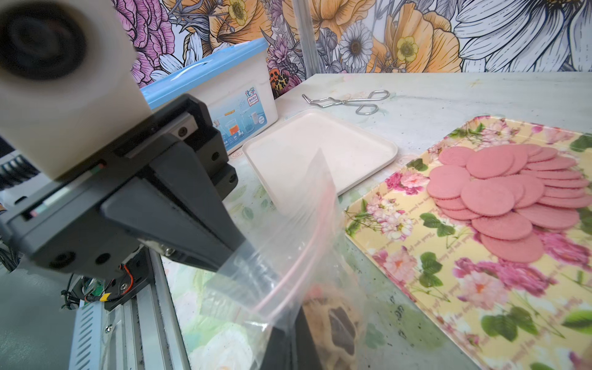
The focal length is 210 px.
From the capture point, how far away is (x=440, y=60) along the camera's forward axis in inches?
20.56

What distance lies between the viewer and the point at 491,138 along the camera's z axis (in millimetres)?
307

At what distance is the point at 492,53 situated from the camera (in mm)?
448

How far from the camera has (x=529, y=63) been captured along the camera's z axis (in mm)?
417

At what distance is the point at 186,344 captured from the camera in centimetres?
23.3

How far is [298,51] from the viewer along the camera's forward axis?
2.567ft

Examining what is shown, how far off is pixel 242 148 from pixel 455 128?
0.424 metres

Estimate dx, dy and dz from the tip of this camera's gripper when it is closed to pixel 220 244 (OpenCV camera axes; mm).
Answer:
(-33, -28, 1)

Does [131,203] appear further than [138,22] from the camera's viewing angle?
No

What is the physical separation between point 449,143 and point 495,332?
0.246 meters

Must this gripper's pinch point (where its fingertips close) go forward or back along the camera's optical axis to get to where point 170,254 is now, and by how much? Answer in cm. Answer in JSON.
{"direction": "forward", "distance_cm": 2.5}

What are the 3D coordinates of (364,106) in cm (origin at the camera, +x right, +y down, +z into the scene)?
(17.7, -19.3, 49.6)

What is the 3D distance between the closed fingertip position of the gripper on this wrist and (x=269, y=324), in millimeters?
20

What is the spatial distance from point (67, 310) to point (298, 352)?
0.455m

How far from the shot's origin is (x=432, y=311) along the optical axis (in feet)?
0.611

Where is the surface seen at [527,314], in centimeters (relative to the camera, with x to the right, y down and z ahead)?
(19.1, 9.0, 16.6)

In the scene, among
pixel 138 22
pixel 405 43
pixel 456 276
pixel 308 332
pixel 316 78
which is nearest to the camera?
pixel 308 332

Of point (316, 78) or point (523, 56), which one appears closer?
point (523, 56)

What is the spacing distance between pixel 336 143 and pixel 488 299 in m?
0.309

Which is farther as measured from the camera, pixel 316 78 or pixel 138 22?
pixel 316 78

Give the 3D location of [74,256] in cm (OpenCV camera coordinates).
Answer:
(-9.4, 2.6, 9.0)

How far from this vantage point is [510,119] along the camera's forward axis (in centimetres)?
32.6

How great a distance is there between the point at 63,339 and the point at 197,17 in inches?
27.73

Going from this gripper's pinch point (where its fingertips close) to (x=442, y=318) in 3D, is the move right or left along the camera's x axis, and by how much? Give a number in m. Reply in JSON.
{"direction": "right", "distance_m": 0.132}

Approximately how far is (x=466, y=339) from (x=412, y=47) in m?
0.637

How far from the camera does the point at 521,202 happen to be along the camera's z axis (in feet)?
0.695

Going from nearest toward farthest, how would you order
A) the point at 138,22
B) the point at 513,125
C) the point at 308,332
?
the point at 308,332
the point at 513,125
the point at 138,22
